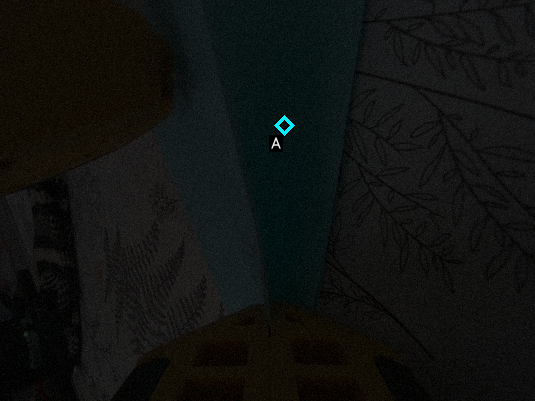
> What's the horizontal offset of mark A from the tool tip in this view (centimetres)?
0.3 to the right
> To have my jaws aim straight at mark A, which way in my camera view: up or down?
up
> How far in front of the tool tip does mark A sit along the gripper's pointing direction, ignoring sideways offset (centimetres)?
1.1
